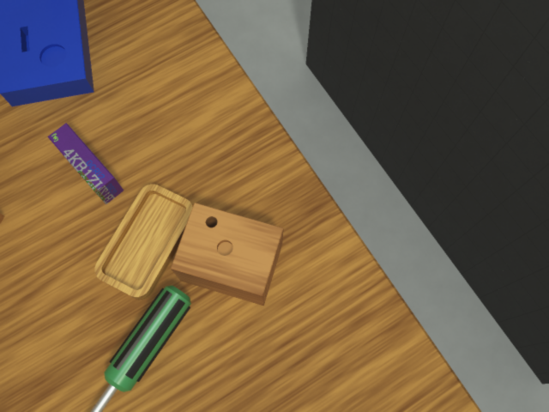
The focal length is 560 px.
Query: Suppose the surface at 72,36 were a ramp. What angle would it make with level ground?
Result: 0 deg
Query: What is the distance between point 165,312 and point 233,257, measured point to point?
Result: 5.9 centimeters
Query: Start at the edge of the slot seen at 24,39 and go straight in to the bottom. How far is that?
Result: 1.1 centimeters
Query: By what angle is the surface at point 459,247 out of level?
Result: 90 deg
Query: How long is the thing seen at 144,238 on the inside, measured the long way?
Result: 6.8 centimeters
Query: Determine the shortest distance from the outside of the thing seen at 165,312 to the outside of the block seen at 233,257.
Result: 0.7 centimeters
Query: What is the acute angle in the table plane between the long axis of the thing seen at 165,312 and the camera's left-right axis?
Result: 57 deg
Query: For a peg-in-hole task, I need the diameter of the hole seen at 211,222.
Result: 0.8 centimeters
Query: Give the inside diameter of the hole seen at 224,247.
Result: 1.0 centimeters
